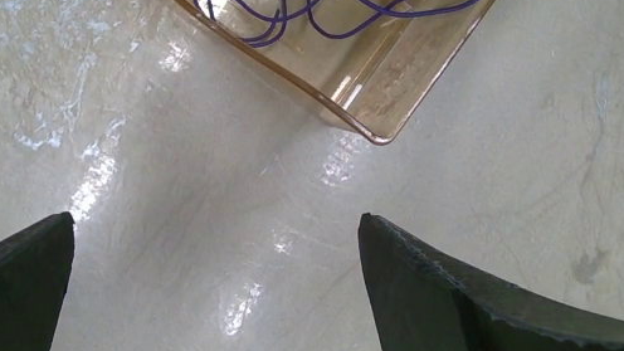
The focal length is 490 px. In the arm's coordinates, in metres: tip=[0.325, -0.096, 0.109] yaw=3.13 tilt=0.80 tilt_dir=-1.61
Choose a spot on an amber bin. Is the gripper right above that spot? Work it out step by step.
Amber bin: pixel (373, 76)
Going straight down, the gripper lands at: (216, 187)
Offset right in the picture ≈ 0.078 m
Offset up in the picture ≈ 0.056 m
Picture right, in the arm's axes = (cos(yaw), sin(yaw)) = (cos(3.13), sin(3.13)) = (-1.000, 0.012)
Picture up, in the arm's axes = (-sin(yaw), cos(yaw)) = (-0.012, -1.000)
Move = offset right * picture right + offset up * picture up = 0.078 * (-1.000, 0.012) + 0.056 * (-0.012, -1.000) = (-0.079, -0.055) m
Target = tip + move = (0.325, -0.096) + (-0.079, -0.055) = (0.246, -0.151) m
Distance to move = sqrt((-0.079)^2 + (-0.055)^2) = 0.096 m
Lined up (within 0.02 m)? 0.096 >= 0.02, so no
